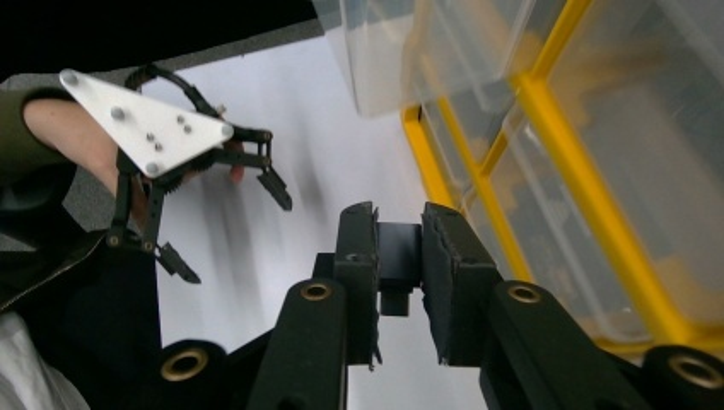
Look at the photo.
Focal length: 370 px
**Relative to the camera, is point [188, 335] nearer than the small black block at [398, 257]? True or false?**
False.

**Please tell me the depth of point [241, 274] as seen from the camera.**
Around 36.3 centimetres.

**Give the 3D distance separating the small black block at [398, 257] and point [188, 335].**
Around 32.0 centimetres.

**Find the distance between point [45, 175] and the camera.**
Around 37.2 centimetres.

